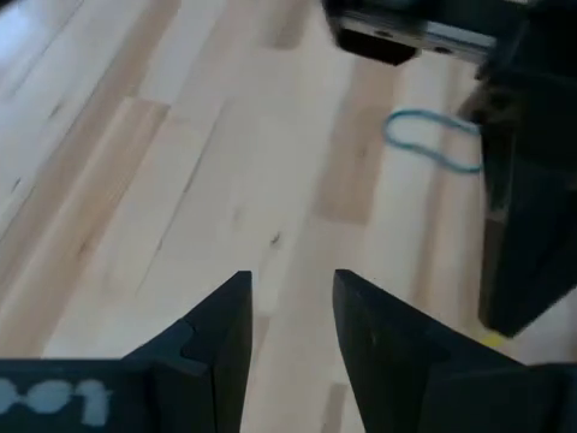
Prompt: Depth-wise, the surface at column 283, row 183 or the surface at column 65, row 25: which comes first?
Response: the surface at column 283, row 183

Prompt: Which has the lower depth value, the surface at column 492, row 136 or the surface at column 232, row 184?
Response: the surface at column 492, row 136

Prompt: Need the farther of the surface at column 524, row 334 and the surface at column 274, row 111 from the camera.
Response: the surface at column 274, row 111

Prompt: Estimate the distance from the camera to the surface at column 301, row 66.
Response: approx. 0.336 m

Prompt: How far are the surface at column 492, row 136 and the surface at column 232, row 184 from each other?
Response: approx. 0.179 m

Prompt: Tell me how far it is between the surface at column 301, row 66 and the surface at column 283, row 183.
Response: approx. 0.118 m

